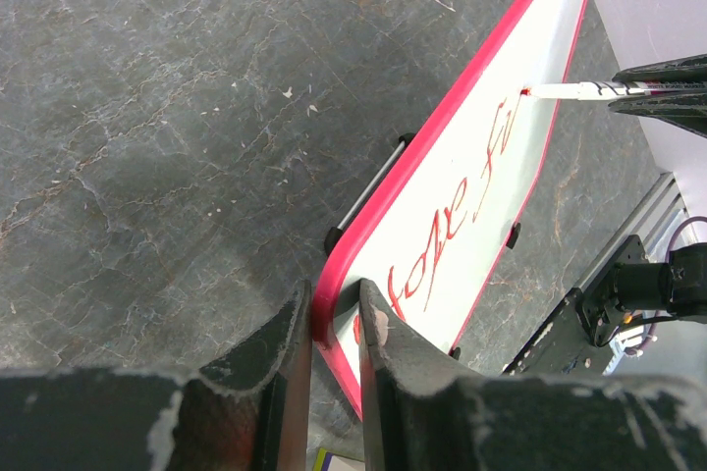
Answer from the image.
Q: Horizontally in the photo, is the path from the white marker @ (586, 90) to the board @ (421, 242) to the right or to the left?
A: Left.
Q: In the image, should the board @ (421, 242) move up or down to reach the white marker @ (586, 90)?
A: Up.
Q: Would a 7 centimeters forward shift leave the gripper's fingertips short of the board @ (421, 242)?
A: No.
